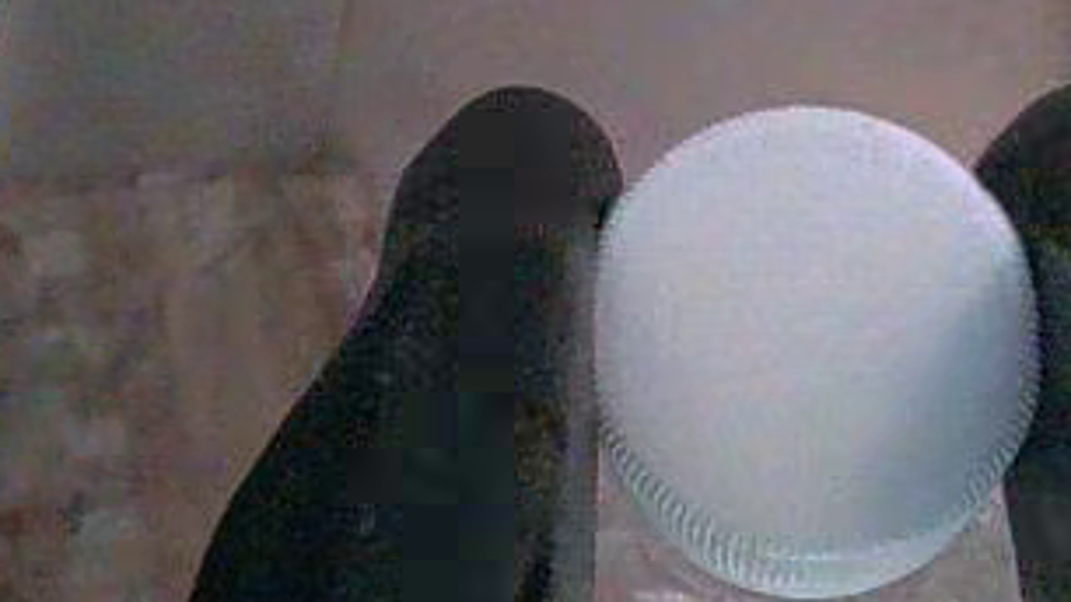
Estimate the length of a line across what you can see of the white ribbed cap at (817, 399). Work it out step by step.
Real size ≈ 2.9 cm
Endpoints: (817, 110), (817, 596)
Apparent size = 596 - 110 = 486 px
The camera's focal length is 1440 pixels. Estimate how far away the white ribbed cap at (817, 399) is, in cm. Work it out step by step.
Depth = focal length × real size / apparent size = 1440 × 2.9 / 486 = 8.6 cm
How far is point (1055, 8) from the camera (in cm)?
61.3
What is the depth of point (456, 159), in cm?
9.4
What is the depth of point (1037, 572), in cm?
8.5
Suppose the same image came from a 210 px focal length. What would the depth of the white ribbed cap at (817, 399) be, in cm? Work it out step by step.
Depth = focal length × real size / apparent size = 210 × 2.9 / 486 = 1.3 cm
